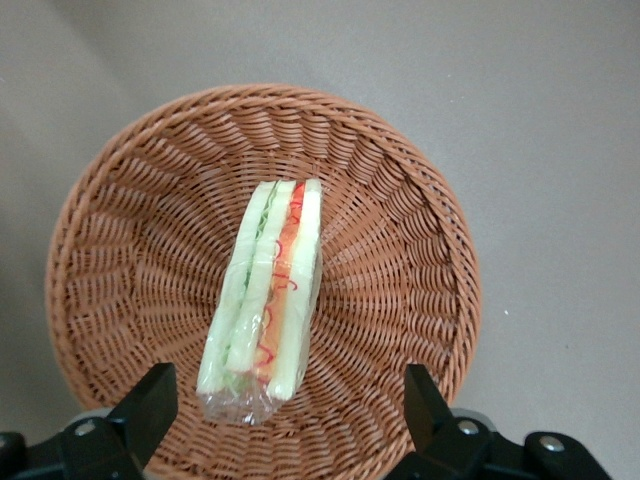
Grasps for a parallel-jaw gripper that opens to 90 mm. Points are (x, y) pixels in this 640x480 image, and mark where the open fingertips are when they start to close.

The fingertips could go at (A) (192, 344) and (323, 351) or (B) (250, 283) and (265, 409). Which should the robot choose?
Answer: A

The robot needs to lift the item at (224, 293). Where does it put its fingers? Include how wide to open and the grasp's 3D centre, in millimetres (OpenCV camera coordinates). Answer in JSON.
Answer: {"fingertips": [[188, 344], [328, 343]], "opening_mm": 77, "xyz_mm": [-36, 55, 214]}

